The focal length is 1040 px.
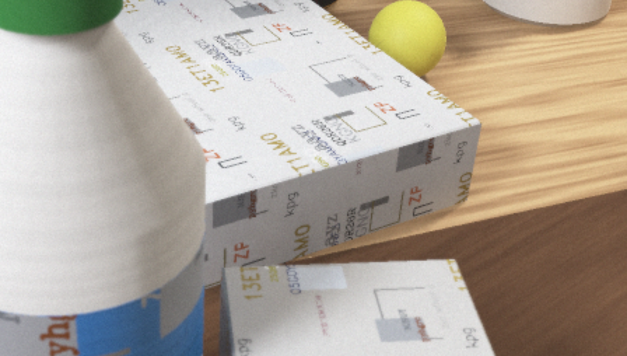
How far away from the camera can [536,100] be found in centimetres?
53.4

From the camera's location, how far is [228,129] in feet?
1.34

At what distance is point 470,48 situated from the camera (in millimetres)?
579

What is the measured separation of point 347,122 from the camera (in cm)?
42.0

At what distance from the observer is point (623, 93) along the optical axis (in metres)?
0.55

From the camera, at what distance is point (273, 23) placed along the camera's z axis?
1.614ft

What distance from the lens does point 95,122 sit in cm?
21.4
